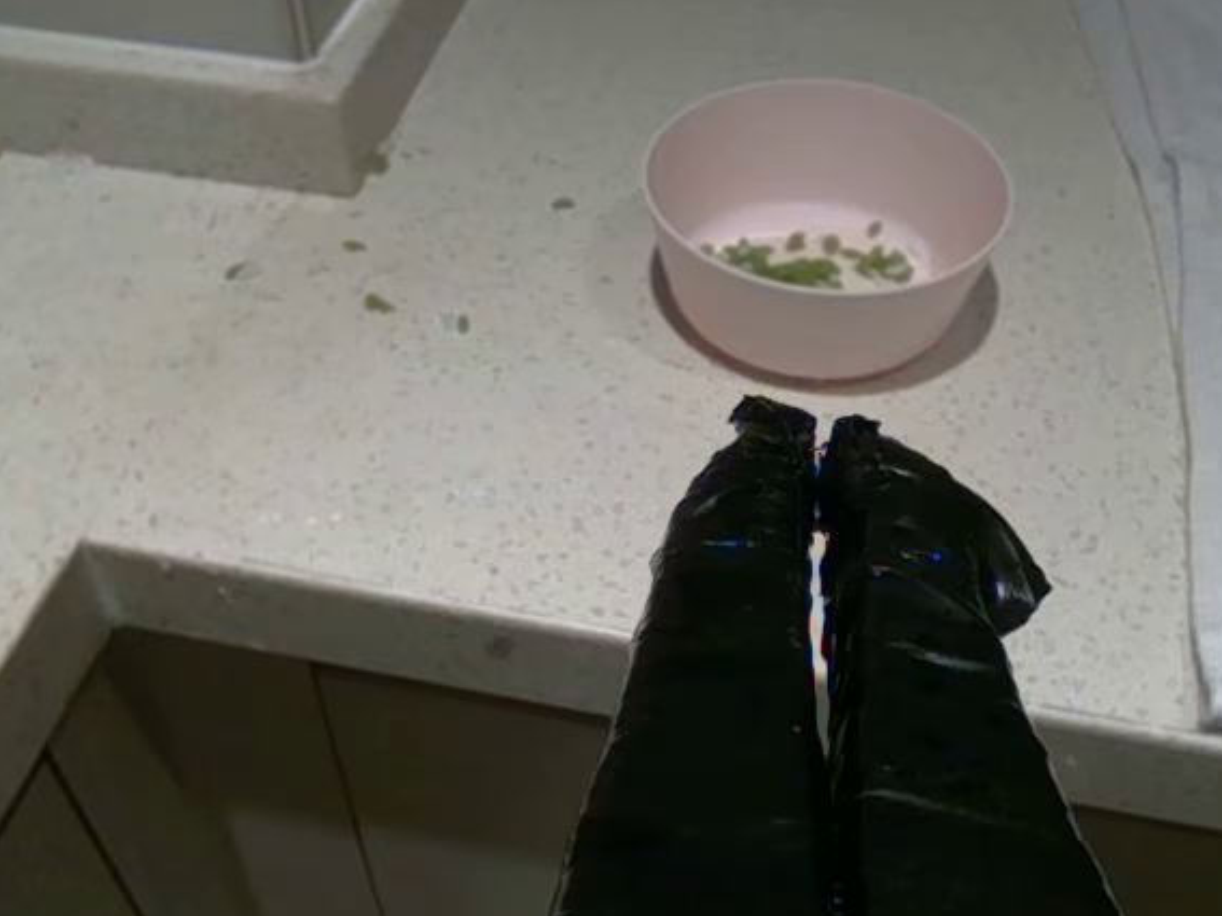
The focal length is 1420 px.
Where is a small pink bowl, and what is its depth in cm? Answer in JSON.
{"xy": [796, 158], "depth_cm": 50.1}
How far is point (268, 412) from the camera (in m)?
0.439
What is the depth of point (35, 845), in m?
0.441
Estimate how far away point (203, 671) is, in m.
0.471
